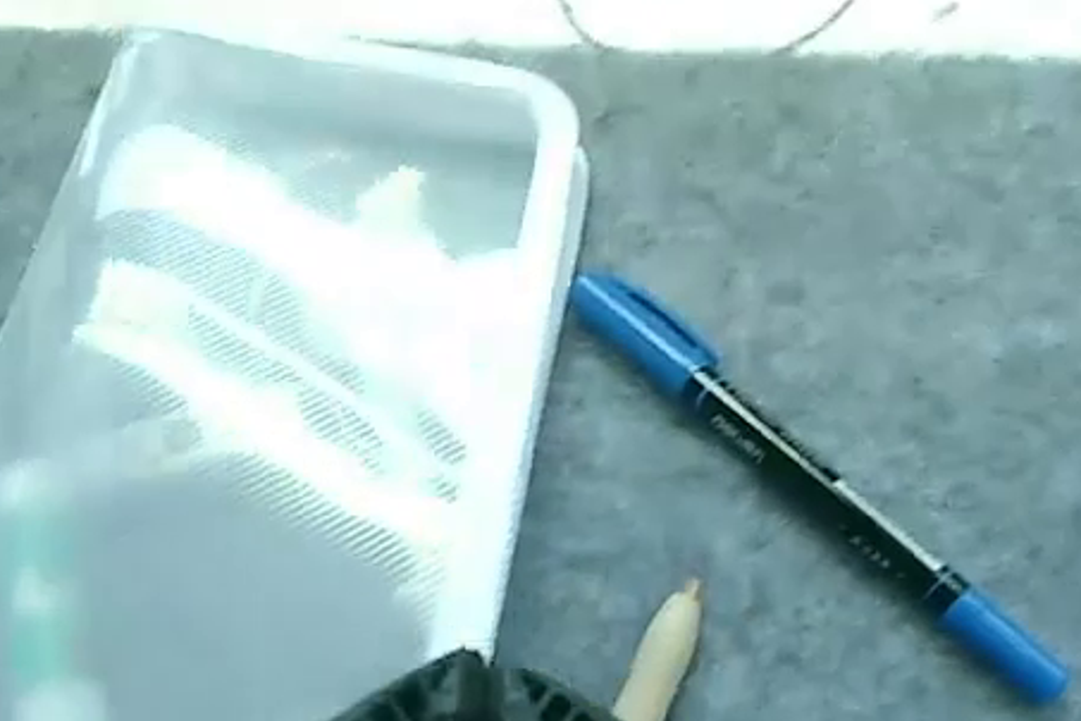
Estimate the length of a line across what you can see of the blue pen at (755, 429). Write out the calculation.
True span ≈ 13.9 cm
Opposite edges: (580, 279), (1063, 691)
Span in the image = √((1063 - 580)² + (691 - 279)²) = 635 px
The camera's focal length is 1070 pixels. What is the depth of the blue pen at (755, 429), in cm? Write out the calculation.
Depth = focal length · true span / span in the image = 1070 · 13.9 / 635 = 23.4 cm
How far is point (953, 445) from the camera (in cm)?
23.9
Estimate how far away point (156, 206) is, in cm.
29.5
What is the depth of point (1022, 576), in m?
0.226
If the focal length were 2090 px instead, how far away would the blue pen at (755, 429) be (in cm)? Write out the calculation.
Depth = focal length · true span / span in the image = 2090 · 13.9 / 635 = 45.7 cm
